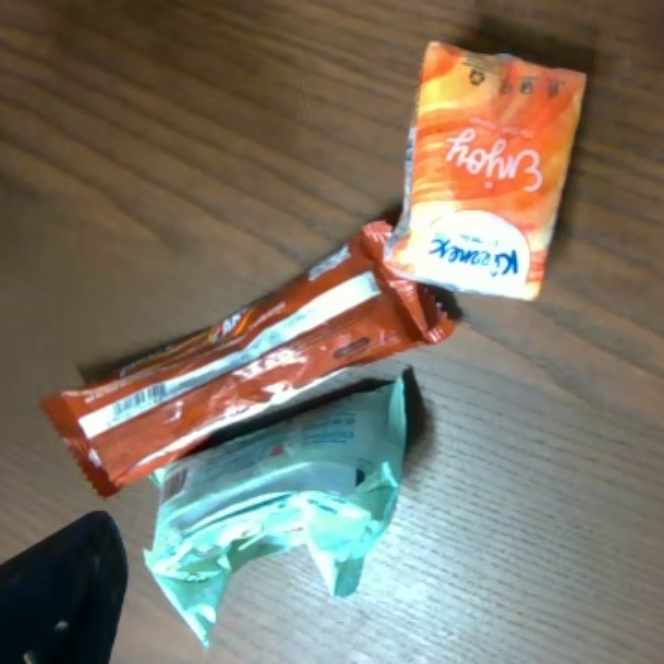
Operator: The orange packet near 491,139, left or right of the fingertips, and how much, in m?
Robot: right 0.024 metres
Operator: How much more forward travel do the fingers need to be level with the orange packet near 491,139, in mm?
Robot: around 120 millimetres
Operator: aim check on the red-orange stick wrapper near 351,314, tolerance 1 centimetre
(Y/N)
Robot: N
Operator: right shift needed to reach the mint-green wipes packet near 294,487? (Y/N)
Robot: N
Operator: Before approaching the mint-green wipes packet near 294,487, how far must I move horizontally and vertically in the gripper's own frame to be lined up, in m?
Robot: left 0.040 metres and down 0.063 metres
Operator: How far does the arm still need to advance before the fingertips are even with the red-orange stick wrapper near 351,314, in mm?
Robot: around 128 millimetres
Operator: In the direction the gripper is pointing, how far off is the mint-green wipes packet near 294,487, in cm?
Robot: around 9.2 centimetres
